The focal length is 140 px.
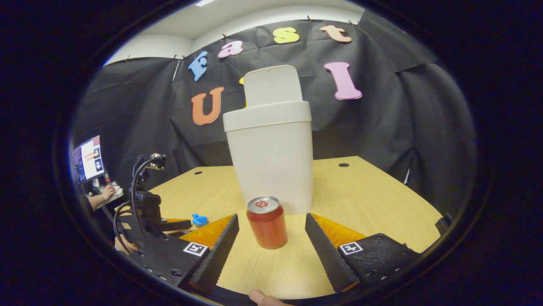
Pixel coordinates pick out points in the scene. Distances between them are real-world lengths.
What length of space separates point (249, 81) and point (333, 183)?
0.50m

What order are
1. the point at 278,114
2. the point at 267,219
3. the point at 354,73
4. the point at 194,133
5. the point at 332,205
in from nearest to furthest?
the point at 267,219 < the point at 278,114 < the point at 332,205 < the point at 354,73 < the point at 194,133

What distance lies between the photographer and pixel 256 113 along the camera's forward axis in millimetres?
255

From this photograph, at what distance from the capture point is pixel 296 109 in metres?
0.24

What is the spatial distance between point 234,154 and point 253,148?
5.0cm

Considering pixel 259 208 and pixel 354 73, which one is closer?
pixel 259 208

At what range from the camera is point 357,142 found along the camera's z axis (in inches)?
26.14

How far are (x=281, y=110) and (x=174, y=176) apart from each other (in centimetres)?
108.8

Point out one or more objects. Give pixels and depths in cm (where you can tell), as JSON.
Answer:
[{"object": "can", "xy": [266, 223], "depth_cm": 18.1}, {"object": "bin", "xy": [271, 157], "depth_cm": 27.8}, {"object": "desk", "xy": [373, 195], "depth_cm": 30.3}, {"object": "paper", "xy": [199, 219], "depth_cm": 27.3}, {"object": "screen", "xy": [88, 159]}]

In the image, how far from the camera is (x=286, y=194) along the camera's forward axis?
0.30m

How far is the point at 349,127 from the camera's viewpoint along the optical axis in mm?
652

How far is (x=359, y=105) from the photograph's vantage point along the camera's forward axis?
594mm

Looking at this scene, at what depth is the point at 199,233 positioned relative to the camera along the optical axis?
0.09 metres

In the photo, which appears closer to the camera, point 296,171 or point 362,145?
point 296,171

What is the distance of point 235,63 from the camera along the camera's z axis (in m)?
0.72

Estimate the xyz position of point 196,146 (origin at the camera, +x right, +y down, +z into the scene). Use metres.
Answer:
(-0.582, -0.103, 0.913)

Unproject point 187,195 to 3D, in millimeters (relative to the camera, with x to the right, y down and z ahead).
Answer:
(-343, 171, 452)

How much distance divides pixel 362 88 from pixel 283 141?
705 millimetres
